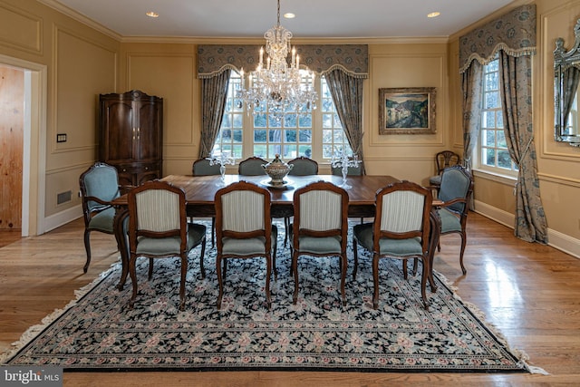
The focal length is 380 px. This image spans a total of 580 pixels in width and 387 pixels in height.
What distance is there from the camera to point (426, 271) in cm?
278

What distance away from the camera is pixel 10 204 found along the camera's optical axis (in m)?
4.97

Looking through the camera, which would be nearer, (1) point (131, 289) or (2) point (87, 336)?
(2) point (87, 336)

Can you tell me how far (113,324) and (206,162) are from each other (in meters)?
2.63

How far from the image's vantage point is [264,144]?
22.3 feet

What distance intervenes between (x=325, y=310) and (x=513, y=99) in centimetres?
375

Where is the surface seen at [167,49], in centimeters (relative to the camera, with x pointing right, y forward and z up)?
(-209, 646, 246)

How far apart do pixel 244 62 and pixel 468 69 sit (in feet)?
11.7

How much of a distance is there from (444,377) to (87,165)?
559 cm

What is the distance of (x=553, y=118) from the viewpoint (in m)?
4.18

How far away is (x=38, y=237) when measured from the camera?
461cm

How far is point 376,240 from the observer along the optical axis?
2.76 metres

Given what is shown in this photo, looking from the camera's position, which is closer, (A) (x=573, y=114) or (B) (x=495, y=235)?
(A) (x=573, y=114)

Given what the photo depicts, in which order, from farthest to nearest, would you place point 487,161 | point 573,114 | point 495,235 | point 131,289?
point 487,161 > point 495,235 > point 573,114 > point 131,289

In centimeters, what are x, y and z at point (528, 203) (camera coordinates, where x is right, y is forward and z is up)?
(284, 451, -12)

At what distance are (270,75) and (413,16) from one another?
265 cm

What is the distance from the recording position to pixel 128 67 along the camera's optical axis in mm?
6449

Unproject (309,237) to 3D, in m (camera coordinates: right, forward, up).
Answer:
(0.15, 2.85, -0.33)

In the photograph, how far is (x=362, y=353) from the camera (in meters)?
2.19

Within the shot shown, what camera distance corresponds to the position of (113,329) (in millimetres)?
2449

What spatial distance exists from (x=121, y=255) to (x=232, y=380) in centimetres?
155

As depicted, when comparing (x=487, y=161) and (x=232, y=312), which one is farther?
(x=487, y=161)

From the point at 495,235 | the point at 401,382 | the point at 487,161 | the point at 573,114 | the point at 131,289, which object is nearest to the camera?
the point at 401,382
